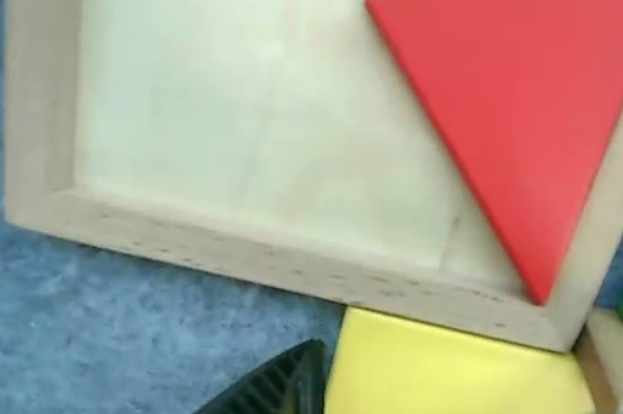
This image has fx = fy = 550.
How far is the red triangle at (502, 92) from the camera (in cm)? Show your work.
True size ≈ 4.2 cm
Edges: (390, 49), (610, 135)
Size in the image = sqrt((610 - 390)^2 + (135 - 49)^2) = 236 px
Depth = focal length * true size / size in the image = 550 * 4.2 / 236 = 9.8 cm
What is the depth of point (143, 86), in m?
0.11
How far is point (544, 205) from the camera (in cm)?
10.3
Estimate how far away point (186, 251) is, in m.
0.11
